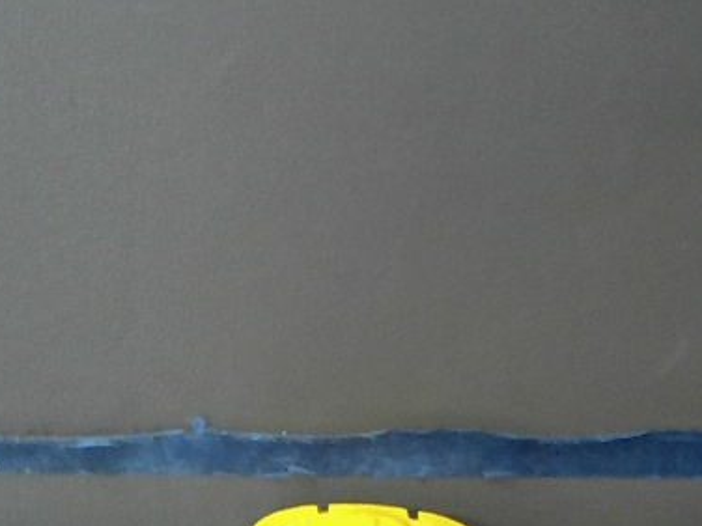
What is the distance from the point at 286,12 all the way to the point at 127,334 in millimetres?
74

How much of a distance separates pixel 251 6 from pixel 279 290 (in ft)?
0.19

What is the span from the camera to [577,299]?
18.0cm

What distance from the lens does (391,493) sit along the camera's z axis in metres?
0.18

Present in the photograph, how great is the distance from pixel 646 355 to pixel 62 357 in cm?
12.0

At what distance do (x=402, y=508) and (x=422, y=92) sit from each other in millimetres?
84

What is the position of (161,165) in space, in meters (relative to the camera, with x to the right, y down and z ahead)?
(-0.039, -0.020, 0.176)

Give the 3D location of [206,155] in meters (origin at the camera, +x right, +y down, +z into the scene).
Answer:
(-0.030, -0.022, 0.177)

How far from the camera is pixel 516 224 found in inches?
7.07

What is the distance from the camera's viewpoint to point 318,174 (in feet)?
0.58

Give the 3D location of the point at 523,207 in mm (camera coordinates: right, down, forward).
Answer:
(36, -11, 179)

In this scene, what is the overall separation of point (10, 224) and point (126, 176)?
25 mm

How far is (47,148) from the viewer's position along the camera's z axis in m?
0.17

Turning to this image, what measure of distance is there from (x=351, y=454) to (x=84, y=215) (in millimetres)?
73

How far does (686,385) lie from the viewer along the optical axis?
0.596ft

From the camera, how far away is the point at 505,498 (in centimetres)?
18.1

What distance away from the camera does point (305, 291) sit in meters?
0.18

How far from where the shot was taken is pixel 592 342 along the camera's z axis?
18.1 centimetres
